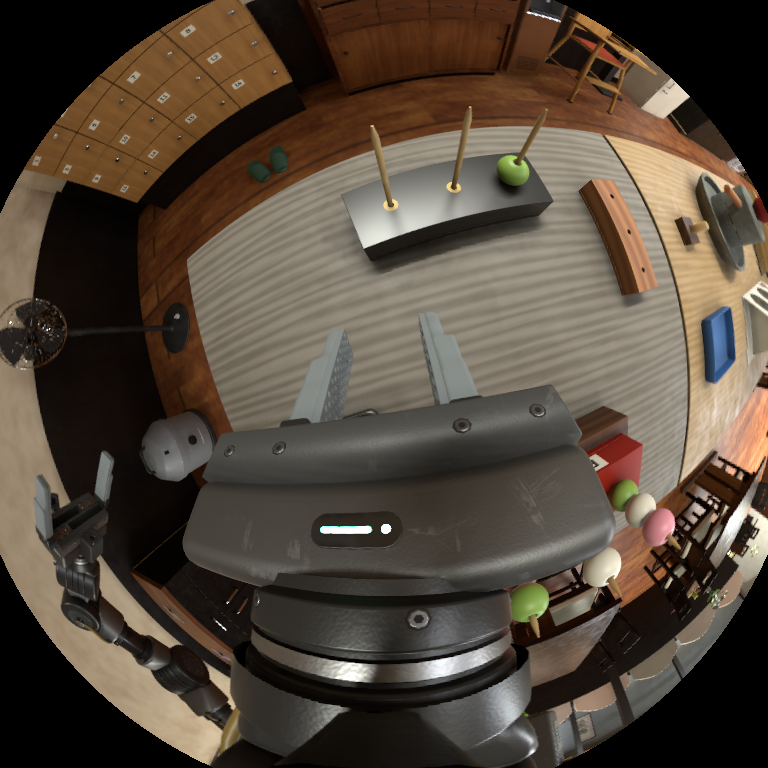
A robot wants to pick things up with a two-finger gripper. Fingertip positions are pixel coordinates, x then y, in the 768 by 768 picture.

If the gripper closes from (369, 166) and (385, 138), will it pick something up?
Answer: No

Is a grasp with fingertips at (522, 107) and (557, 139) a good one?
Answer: No

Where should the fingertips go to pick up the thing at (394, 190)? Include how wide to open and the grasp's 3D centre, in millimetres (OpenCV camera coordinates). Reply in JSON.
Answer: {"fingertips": [[456, 127], [472, 148]], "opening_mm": 25, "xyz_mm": [58, -176, 113]}

